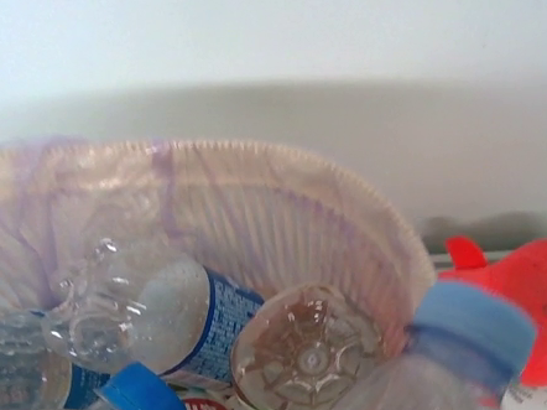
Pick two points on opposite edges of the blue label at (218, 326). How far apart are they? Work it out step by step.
True size: about 4.7 cm
Edge pixels: (198, 376), (236, 284)
Size in the image = sqrt((236 - 198)^2 + (376 - 284)^2) = 100 px
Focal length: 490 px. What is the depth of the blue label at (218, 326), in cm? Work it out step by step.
Depth = focal length * true size / size in the image = 490 * 4.7 / 100 = 23.0 cm
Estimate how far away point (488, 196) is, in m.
0.49
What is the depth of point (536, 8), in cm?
32.5
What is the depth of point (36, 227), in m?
0.21
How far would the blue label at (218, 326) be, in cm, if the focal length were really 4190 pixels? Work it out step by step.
Depth = focal length * true size / size in the image = 4190 * 4.7 / 100 = 196.9 cm
